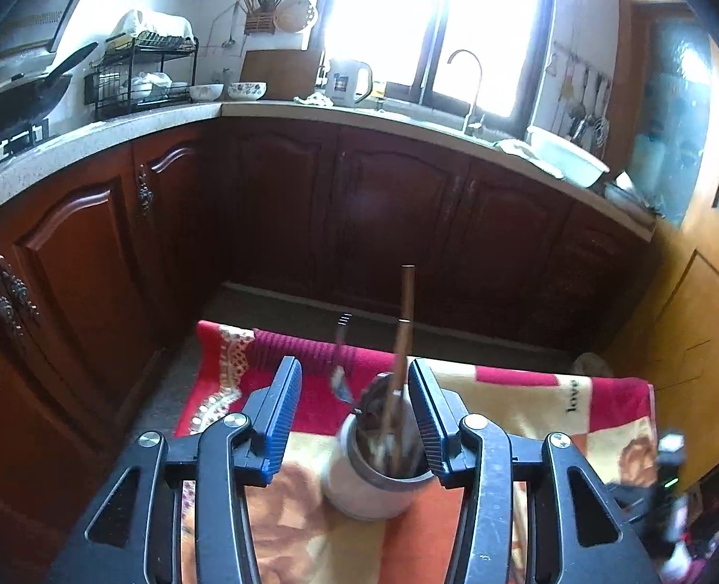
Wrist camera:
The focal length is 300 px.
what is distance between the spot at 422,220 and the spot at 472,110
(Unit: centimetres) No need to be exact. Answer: 60 centimetres
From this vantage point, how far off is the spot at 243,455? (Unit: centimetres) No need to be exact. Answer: 7 centimetres
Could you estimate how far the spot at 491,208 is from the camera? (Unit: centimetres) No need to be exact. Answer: 88 centimetres
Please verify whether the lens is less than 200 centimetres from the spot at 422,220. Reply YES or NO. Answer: YES
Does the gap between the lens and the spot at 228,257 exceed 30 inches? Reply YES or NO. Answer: YES
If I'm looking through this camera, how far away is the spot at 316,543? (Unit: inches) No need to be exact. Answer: 8 inches
